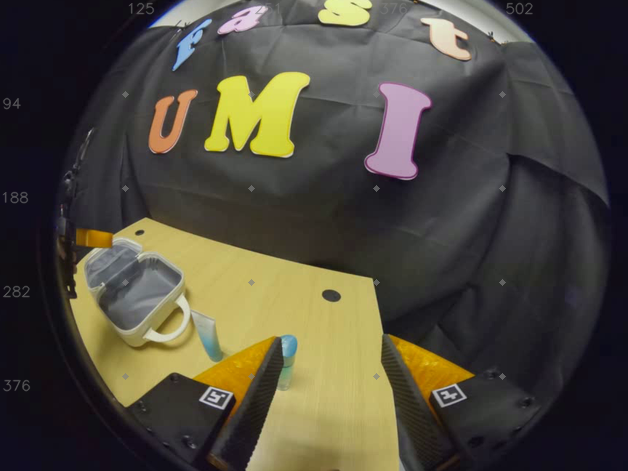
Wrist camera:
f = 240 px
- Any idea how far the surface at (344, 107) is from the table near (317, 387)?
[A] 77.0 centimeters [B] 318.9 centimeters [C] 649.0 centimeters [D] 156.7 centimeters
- A
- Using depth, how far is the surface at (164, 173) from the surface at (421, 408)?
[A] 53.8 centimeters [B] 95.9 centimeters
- B
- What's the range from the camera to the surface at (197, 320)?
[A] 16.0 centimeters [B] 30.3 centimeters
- B
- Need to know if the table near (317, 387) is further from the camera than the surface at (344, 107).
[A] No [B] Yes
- A
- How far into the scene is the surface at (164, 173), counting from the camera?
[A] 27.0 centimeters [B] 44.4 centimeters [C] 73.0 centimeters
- C
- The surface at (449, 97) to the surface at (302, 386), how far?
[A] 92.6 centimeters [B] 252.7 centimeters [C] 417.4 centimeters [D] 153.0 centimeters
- A
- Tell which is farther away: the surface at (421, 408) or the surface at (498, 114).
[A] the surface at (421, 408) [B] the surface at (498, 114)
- B
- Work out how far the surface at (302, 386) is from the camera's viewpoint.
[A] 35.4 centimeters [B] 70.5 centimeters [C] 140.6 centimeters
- A
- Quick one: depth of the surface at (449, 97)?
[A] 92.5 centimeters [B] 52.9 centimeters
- B
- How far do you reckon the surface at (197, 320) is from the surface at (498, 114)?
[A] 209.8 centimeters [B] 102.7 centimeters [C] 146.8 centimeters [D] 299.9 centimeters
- B
